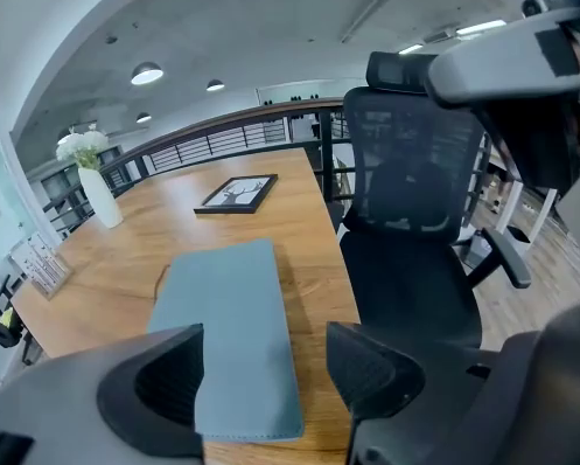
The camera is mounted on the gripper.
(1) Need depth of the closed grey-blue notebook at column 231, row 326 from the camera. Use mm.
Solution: 149 mm
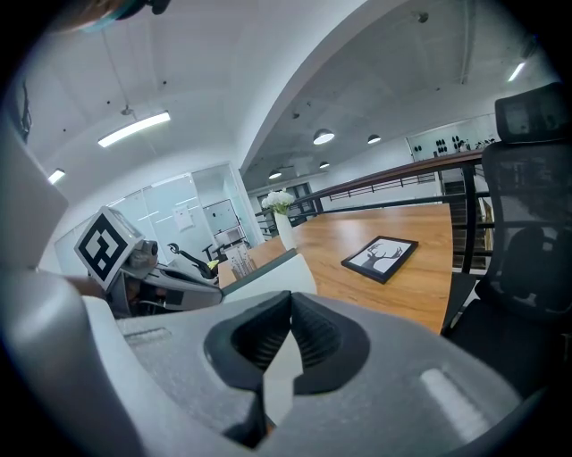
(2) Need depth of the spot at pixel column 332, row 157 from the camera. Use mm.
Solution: 5814 mm
